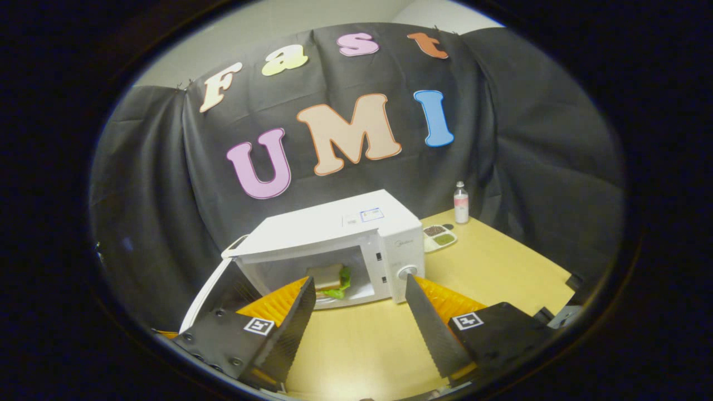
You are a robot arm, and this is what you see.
What depth does the camera see pixel (414, 81) at, in meters? Round it. Leave out the unit.
Answer:
0.58
Report the depth difference of pixel (470, 97) with respect to pixel (426, 321). Use meters. Round it. Leave out the unit.
Answer:
0.52
Find the depth of pixel (434, 97). Use meters. Round it. Leave out the unit.
Answer:
0.61
From where this photo was taken, how far away is pixel (330, 317), in meters? Round it. Leave out the unit.
Answer:
0.38
Nearer to camera: pixel (370, 209), or pixel (251, 137)?
Answer:
pixel (370, 209)
Quick check: how far is pixel (251, 137) from pixel (426, 321), in meters? Round it. Leave out the unit.
Answer:
0.84
Now find how far pixel (434, 97) is from pixel (414, 81). Use meters. Round it. Leave out the unit.
Answer:
0.13
